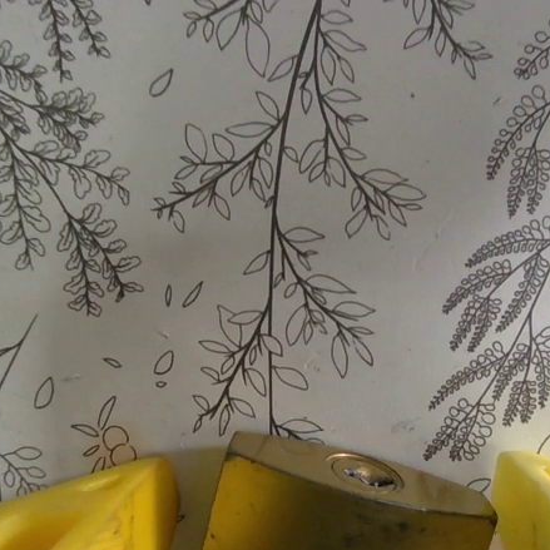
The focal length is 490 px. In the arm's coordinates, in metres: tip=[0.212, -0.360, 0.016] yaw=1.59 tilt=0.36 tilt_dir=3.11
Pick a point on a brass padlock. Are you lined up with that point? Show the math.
Brass padlock: at (316, 523)
Spot straight below the gripper: (334, 480)
Gap right in the image ≈ -0.003 m
Gap up in the image ≈ 0.001 m
Image right, in the arm's axes = (cos(yaw), sin(yaw)) = (cos(1.59), sin(1.59)) = (-0.019, 1.000)
Image up, in the arm's axes = (-sin(yaw), cos(yaw)) = (-1.000, -0.019)
Move = gap right × image right + gap up × image up = -0.003 × (-0.019, 1.000) + 0.001 × (-1.000, -0.019) = (-0.001, -0.003) m
Target = tip + move = (0.212, -0.360) + (-0.001, -0.003) = (0.211, -0.363) m
Length of the move = √((-0.001)² + (-0.003)²) = 0.003 m
Lined up (within 0.02 m)? 0.003 < 0.02, so yes
